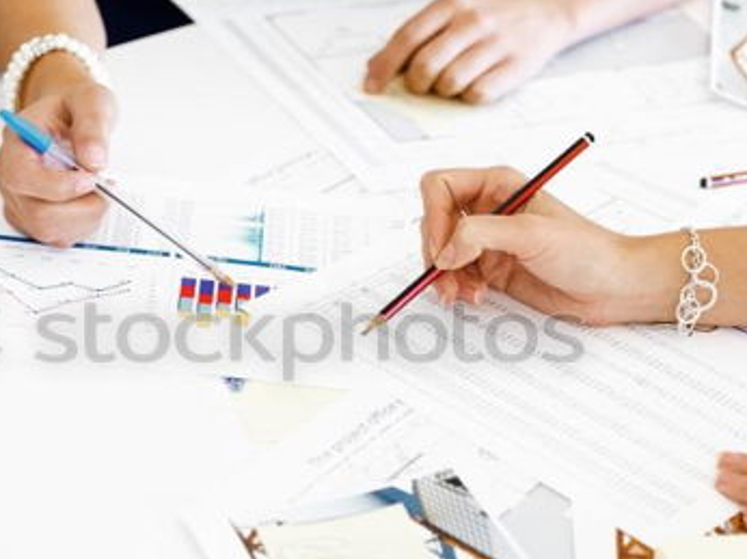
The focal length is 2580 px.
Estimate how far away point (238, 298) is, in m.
1.254
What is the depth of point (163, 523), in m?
1.127
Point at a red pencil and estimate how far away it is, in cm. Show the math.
Position in the image: (499, 212)
Edge pixels: (363, 333), (592, 134)
Apparent size = √((592 - 363)² + (333 - 134)²) = 303 px
Real size ≈ 14.9 cm
Depth = focal length · real size / apparent size = 2580 · 14.9 / 303 = 126.9 cm
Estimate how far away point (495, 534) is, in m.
1.136
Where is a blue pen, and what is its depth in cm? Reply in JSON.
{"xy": [72, 165], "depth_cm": 126.6}
